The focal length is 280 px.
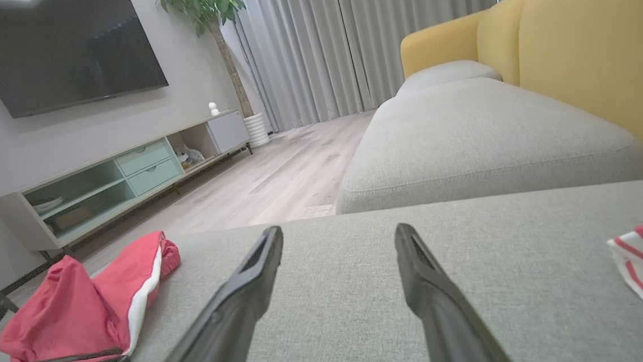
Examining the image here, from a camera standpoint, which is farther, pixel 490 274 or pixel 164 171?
pixel 164 171

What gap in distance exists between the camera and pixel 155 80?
2554 mm

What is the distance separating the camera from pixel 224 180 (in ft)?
7.999

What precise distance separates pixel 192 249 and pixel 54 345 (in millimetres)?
197

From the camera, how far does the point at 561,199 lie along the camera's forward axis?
27.8 cm

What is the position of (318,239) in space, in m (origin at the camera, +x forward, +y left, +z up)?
(0.340, 0.003, -0.073)

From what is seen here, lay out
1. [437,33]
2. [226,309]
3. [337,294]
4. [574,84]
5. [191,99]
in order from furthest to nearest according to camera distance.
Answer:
[191,99] → [437,33] → [574,84] → [337,294] → [226,309]

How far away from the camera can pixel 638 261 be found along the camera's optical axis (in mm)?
151

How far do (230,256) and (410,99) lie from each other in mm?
1011

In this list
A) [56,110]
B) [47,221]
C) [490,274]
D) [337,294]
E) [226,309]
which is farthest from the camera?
[56,110]

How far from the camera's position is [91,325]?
0.264 m

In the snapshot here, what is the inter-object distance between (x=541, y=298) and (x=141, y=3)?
11.317 feet

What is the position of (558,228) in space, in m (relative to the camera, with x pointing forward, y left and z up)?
(0.228, -0.208, -0.041)

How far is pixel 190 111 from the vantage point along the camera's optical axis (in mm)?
2918

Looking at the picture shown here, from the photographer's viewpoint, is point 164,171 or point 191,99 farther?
point 191,99

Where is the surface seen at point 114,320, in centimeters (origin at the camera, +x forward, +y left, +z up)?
(26.9, 20.7, -13.9)

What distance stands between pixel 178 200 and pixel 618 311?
8.186ft

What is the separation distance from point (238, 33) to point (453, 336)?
4343 millimetres

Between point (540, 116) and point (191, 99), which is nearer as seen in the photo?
point (540, 116)

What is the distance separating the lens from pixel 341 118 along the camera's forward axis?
368.8cm

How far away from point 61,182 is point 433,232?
7.461 ft

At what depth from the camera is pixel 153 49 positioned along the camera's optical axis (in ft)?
8.503

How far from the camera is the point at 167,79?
2.760 metres
